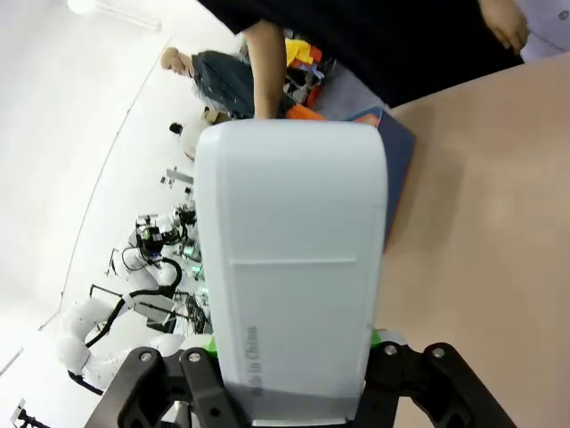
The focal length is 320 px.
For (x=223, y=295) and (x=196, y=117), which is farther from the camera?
(x=196, y=117)

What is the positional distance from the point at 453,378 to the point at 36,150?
466.6cm

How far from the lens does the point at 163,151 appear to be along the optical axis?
13.372 ft

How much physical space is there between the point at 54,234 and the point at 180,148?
210.6 centimetres

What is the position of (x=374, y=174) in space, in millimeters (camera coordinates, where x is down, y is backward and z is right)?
(-11, -74, 21)

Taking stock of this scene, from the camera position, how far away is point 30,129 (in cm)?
316.0

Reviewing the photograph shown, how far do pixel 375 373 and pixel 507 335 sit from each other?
29.4 centimetres

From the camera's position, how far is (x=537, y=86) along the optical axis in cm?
32.8

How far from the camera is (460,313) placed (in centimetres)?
34.9

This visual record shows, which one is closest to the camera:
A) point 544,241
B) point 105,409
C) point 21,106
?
point 105,409

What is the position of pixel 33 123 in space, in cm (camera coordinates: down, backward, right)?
(-127.1, -316.4, -331.5)

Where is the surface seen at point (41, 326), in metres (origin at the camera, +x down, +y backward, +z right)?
(1.543, -3.530, -3.544)

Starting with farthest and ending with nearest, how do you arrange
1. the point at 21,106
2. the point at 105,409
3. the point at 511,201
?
1. the point at 21,106
2. the point at 511,201
3. the point at 105,409

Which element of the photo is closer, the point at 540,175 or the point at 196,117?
the point at 540,175

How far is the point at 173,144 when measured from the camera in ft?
13.544

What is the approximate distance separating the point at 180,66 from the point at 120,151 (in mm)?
2414

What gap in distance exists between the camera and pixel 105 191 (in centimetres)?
376.4

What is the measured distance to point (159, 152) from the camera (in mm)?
4055

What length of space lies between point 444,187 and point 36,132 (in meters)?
4.593

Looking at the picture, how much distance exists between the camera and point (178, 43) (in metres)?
4.081

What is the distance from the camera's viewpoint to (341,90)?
11.344 ft

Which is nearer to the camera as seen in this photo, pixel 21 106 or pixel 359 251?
pixel 359 251

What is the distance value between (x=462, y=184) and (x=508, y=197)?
89mm
